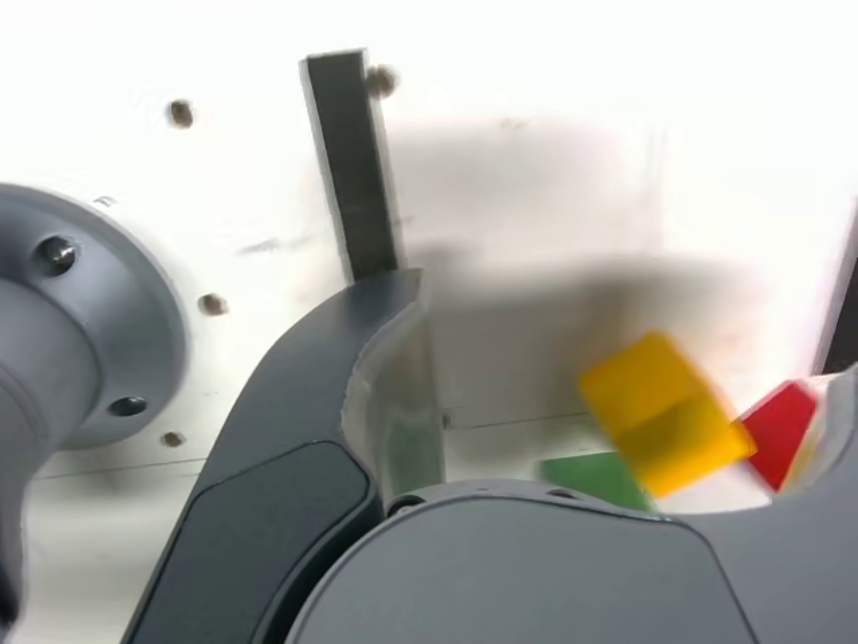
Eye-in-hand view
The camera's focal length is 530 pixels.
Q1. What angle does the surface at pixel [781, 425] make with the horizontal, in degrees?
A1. 69°.

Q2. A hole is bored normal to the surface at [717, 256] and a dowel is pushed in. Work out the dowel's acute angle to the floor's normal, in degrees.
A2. 0°.

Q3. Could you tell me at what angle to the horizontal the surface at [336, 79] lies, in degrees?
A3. 0°.

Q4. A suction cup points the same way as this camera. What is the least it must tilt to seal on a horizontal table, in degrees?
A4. 28°.

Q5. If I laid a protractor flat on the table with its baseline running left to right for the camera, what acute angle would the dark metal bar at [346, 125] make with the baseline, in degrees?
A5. 83°.

